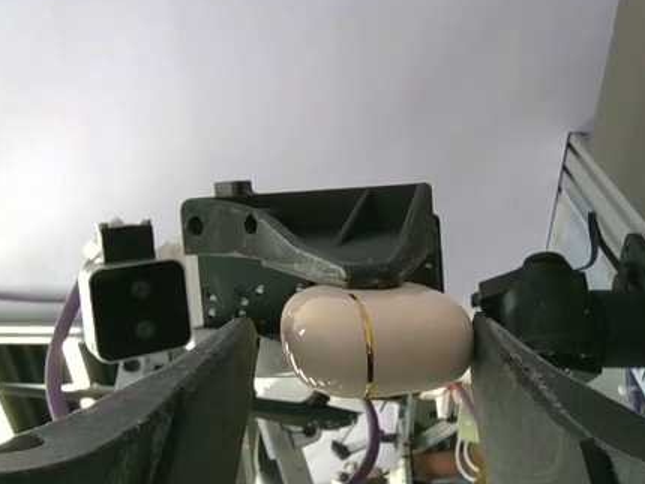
the surface at (224, 370) depth (from camera) - 0.118 metres
the surface at (329, 388) vs the surface at (236, 301) nearer - the surface at (329, 388)
Euclidean the surface at (429, 209)–the surface at (224, 370) - 0.113 metres
camera-to-surface at (213, 343) distance - 0.123 metres
